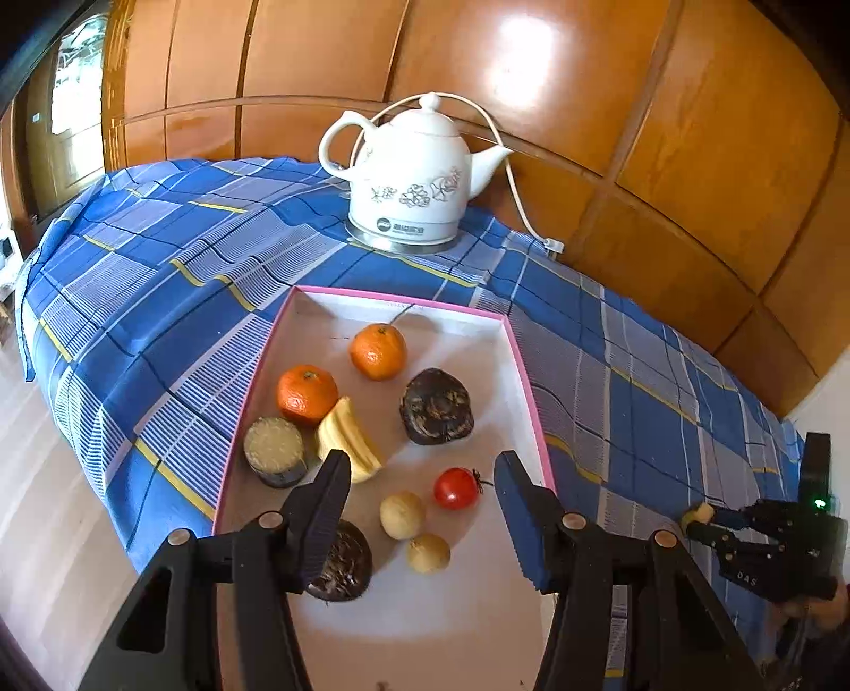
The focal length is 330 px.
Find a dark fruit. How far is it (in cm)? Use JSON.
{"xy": [436, 406], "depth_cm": 20.4}
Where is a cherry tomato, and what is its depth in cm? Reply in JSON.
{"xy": [456, 488], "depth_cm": 17.6}
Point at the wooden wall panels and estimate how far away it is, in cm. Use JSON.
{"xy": [663, 159], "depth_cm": 31.2}
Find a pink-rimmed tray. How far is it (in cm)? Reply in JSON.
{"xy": [519, 374], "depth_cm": 24.2}
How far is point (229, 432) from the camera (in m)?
0.187
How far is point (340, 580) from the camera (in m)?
0.128
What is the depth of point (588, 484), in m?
0.224
